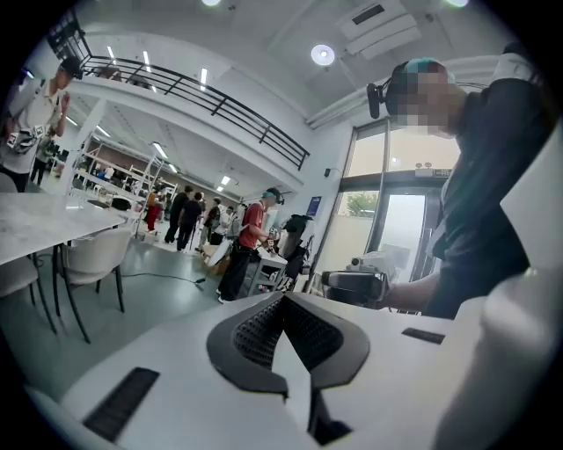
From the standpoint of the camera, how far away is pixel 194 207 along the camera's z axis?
2.926 m

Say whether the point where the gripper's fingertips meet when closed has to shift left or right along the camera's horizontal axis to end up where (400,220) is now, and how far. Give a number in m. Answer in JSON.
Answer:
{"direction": "right", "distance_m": 1.807}

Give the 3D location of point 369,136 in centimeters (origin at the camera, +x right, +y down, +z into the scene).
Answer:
(214.0, -216.6, 248.6)

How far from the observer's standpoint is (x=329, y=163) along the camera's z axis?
2829mm

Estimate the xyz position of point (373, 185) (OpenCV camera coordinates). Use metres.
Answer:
(1.672, -0.748, 2.066)

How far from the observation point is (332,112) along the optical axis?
9.217 ft

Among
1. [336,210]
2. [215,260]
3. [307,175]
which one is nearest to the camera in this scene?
[215,260]

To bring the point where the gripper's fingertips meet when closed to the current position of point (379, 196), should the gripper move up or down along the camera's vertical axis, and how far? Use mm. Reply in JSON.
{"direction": "up", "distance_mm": 550}

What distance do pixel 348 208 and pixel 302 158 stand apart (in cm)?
212.4

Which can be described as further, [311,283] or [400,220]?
[311,283]

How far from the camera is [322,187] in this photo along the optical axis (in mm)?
2760

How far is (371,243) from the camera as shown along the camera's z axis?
1.802m

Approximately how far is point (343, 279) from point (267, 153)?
10.172ft

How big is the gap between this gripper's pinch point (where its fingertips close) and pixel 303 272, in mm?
2049

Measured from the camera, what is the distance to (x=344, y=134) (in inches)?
107.79

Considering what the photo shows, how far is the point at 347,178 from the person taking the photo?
2516 millimetres

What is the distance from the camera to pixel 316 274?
8.044ft

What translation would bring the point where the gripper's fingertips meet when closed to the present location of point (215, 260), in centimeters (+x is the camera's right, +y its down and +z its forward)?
(-77.0, 35.1, 133.0)

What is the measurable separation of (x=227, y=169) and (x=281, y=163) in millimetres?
2152

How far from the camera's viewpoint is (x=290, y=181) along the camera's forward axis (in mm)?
3224

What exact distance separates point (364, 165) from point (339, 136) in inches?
43.49

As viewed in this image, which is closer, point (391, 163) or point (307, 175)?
point (391, 163)

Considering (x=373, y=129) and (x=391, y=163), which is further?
(x=373, y=129)

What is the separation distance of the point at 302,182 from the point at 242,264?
2.646 m

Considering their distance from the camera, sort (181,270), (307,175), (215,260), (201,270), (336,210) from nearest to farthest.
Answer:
(215,260)
(181,270)
(201,270)
(336,210)
(307,175)

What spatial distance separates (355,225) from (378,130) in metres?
2.472

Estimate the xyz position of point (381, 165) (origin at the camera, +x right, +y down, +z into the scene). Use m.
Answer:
(1.956, -1.186, 2.098)
